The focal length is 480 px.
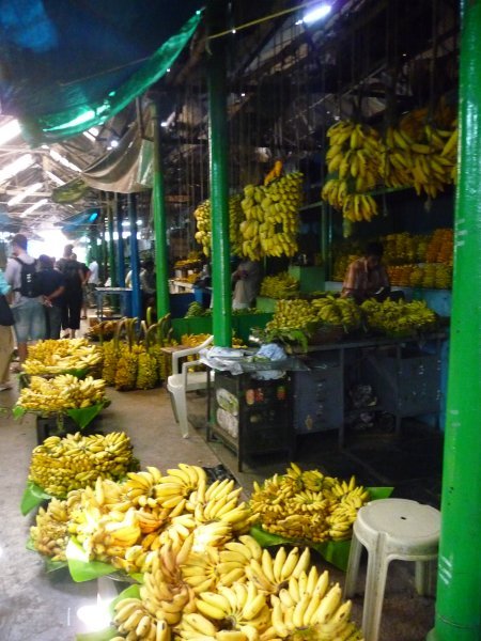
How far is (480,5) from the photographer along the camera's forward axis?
5.86 ft

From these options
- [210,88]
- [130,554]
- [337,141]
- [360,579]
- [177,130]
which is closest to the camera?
[130,554]

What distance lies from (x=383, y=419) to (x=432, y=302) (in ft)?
5.18

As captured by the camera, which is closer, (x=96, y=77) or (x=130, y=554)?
(x=130, y=554)

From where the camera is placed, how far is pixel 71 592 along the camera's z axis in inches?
117

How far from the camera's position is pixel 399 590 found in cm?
293

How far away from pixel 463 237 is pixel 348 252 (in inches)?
251

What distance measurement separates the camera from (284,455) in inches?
192

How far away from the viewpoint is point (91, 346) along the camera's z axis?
23.5ft

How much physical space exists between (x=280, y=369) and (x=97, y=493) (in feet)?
6.67

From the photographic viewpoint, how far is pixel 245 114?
19.7 ft

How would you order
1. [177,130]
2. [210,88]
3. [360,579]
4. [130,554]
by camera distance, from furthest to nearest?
[177,130] > [210,88] > [360,579] > [130,554]

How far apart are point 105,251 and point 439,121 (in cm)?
1619

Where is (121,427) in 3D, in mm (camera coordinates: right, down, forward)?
(-1445, 1303, 5852)

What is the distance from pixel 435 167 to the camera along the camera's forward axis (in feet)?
10.9

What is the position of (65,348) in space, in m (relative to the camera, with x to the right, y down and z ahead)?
(-2.38, 0.39, 6.57)

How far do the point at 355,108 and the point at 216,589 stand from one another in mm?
3233

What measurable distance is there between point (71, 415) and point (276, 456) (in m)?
2.10

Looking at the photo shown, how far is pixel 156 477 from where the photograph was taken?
311 cm

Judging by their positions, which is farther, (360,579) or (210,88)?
(210,88)

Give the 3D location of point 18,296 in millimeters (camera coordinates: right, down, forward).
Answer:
(-3579, -388, 7785)

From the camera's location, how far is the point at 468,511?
77.3 inches

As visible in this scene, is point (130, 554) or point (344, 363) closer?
point (130, 554)
